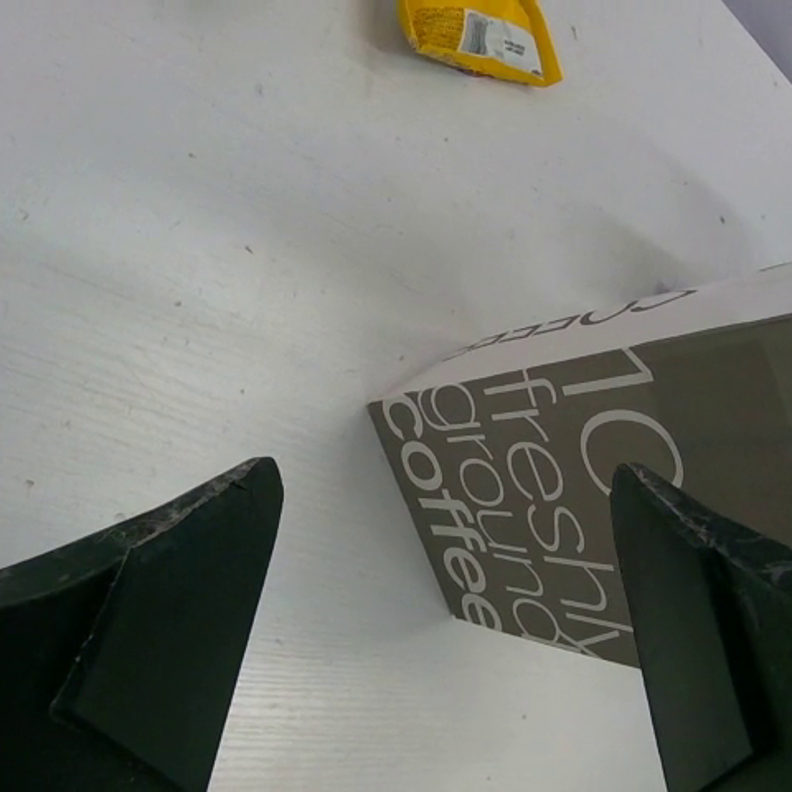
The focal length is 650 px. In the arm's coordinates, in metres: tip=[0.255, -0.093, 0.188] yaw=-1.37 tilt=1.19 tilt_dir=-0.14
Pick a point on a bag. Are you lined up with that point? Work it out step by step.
Bag: pixel (721, 386)
Where the gripper would land if it went straight down: (204, 495)
Offset right in the image ≈ 0.081 m
Offset up in the image ≈ 0.027 m
Image right, in the arm's axes = (cos(yaw), sin(yaw)) = (cos(-1.37), sin(-1.37)) = (0.199, -0.980)
Image up, in the arm's axes = (-sin(yaw), cos(yaw)) = (0.980, 0.199)
Move = offset right × image right + offset up × image up = 0.081 × (0.199, -0.980) + 0.027 × (0.980, 0.199) = (0.043, -0.074) m
New position = tip + move = (0.255, -0.093) + (0.043, -0.074) = (0.298, -0.167) m
Distance to move = √(0.043² + (-0.074)²) = 0.086 m
Lined up (within 0.02 m)? 0.086 ≥ 0.02, so no
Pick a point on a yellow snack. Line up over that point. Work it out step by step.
Yellow snack: pixel (499, 40)
Where the gripper would land if it went straight down: (204, 495)
Offset right in the image ≈ 0.141 m
Offset up in the image ≈ 0.275 m
Image right, in the arm's axes = (cos(yaw), sin(yaw)) = (cos(-1.37), sin(-1.37)) = (0.199, -0.980)
Image up, in the arm's axes = (-sin(yaw), cos(yaw)) = (0.980, 0.199)
Move = offset right × image right + offset up × image up = 0.141 × (0.199, -0.980) + 0.275 × (0.980, 0.199) = (0.298, -0.083) m
New position = tip + move = (0.255, -0.093) + (0.298, -0.083) = (0.553, -0.176) m
Distance to move = √(0.298² + (-0.083)²) = 0.309 m
Already lined up (within 0.02 m)? 0.309 ≥ 0.02, so no
